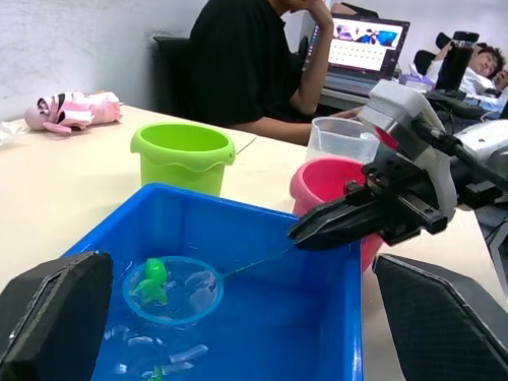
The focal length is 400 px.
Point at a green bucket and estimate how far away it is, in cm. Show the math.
Location: (187, 156)
Opposite edges: (131, 150), (231, 163)
Size in the image = √((231 − 131)² + (163 − 150)²) = 101 px
Physical size ≈ 10.4 cm
Distance from the camera = focal length × physical size / size in the image = 400 × 10.4 / 101 = 41.2 cm
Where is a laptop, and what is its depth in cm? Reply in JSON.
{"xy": [368, 45], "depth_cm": 131.5}
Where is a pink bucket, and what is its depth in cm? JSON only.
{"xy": [320, 180], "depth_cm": 41.9}
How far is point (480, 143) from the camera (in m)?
0.297
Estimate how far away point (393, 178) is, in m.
0.264
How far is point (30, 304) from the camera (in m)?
0.067
